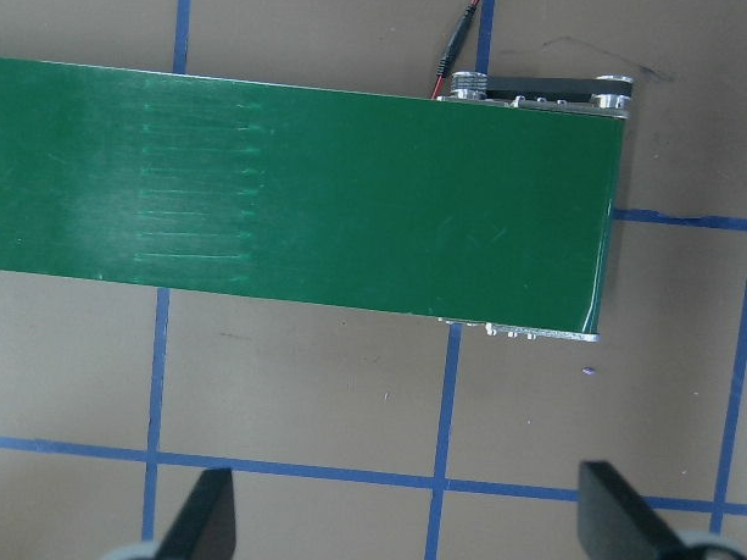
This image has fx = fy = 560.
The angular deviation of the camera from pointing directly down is 6°.
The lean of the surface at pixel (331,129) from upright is 90°.
